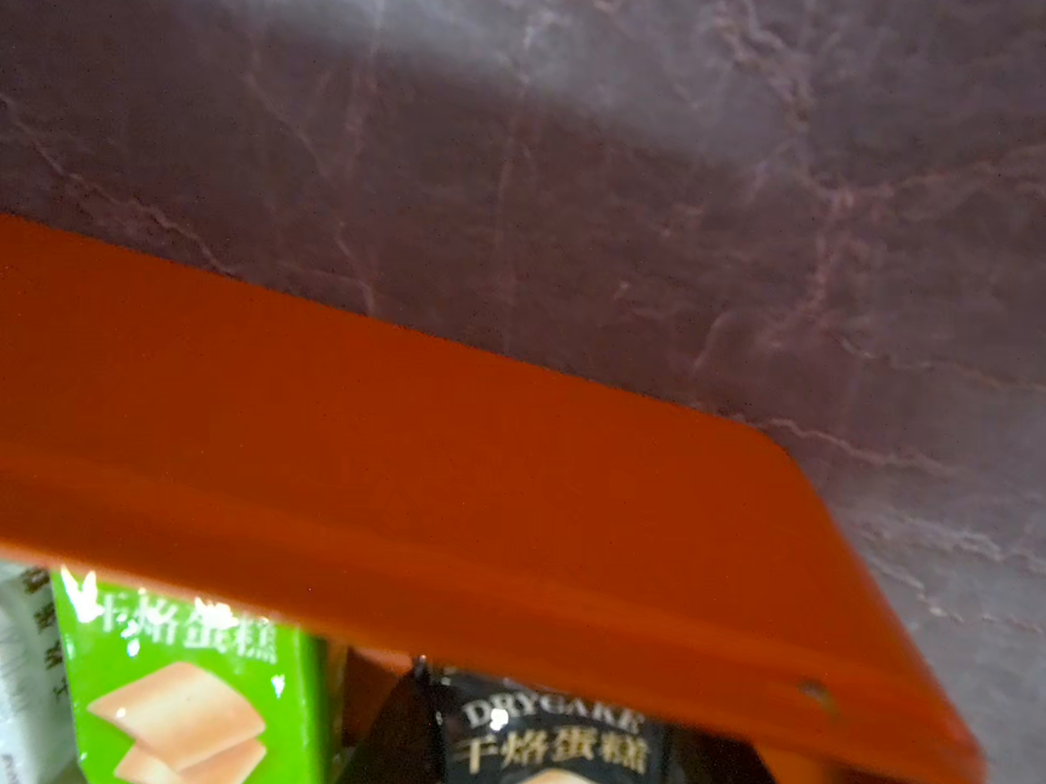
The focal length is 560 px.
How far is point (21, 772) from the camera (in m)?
0.102
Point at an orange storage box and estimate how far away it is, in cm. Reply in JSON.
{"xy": [26, 388], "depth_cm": 5.9}
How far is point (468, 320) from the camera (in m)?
0.101
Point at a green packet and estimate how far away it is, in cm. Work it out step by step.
Pixel: (198, 686)
Endpoints: (69, 681), (332, 746)
Size in pixels = √((332 − 69)² + (746 − 681)²) = 271 px
Physical size ≈ 4.4 cm
Distance from the camera = focal length × physical size / size in pixels = 560 × 4.4 / 271 = 9.1 cm
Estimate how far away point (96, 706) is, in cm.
9.4
